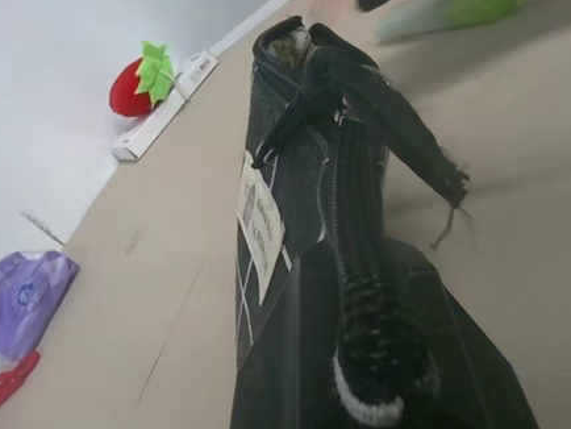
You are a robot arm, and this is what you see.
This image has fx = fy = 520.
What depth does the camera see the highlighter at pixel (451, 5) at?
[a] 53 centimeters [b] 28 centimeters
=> [b]
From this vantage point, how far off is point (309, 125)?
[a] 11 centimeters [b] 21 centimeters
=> [a]
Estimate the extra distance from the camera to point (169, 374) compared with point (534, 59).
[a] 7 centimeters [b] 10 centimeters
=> [a]
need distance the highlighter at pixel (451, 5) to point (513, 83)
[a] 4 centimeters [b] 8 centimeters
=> [b]
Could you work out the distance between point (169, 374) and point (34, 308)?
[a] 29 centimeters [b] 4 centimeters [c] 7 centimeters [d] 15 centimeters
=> [a]
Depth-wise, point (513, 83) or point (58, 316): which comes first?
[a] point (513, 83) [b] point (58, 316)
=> [a]
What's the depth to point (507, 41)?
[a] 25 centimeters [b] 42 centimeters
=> [a]
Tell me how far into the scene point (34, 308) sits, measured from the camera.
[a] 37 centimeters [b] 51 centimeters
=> [b]
